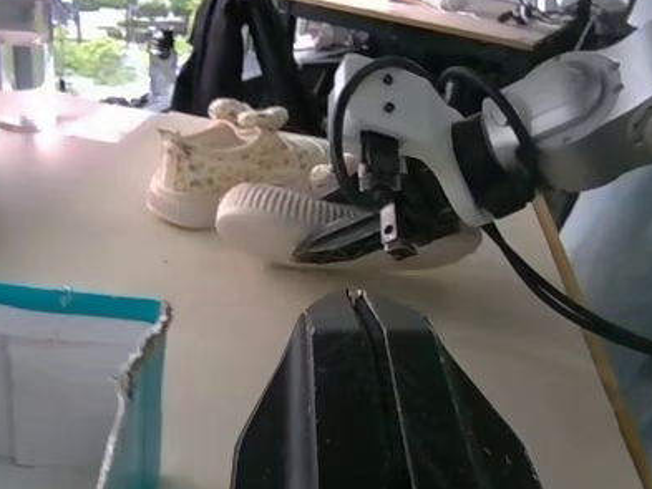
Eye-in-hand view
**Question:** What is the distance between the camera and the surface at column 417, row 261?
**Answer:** Approximately 0.424 m

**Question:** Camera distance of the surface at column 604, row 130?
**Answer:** Approximately 0.317 m

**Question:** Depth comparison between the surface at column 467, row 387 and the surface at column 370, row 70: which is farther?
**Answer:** The surface at column 370, row 70

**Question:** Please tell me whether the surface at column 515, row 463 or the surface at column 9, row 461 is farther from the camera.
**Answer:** The surface at column 9, row 461

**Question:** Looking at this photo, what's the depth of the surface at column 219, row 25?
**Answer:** Approximately 1.131 m

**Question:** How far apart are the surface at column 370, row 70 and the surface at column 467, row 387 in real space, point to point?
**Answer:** Approximately 0.292 m

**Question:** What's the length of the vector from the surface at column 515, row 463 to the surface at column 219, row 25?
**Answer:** Approximately 1.154 m

